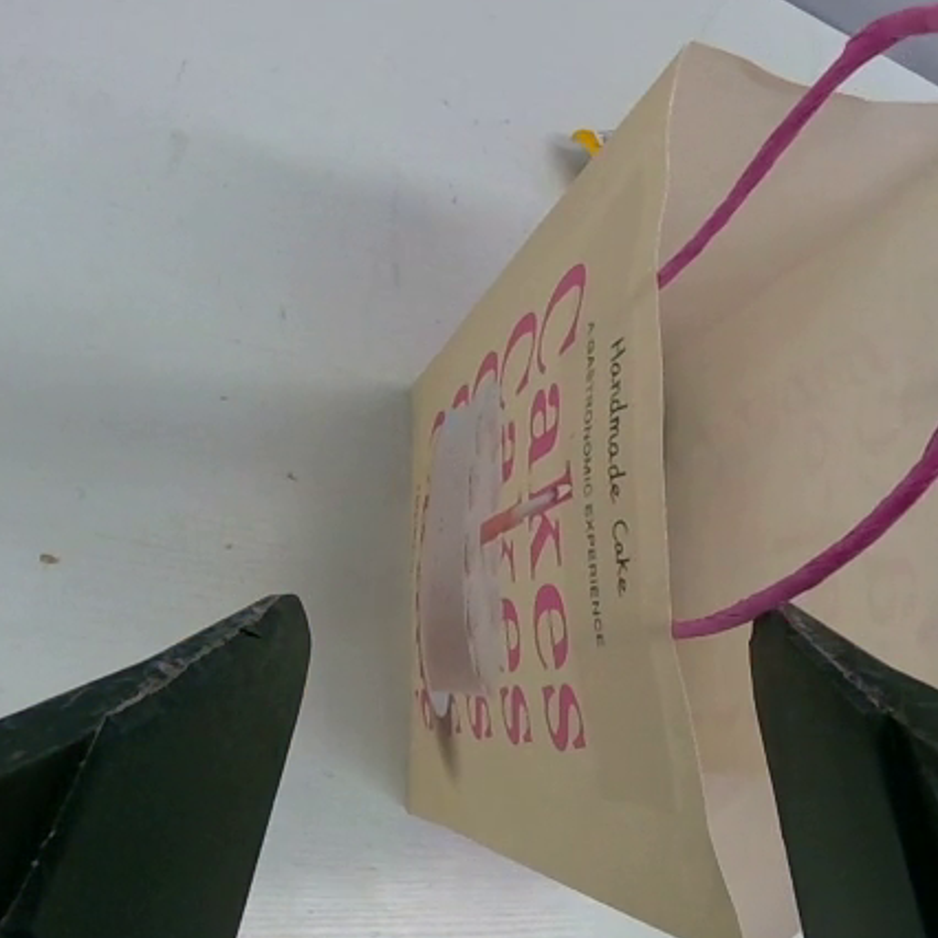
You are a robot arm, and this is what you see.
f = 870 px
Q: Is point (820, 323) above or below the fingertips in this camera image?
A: above
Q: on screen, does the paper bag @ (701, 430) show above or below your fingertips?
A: above
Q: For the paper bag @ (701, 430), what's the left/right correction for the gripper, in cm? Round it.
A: 7 cm to the right
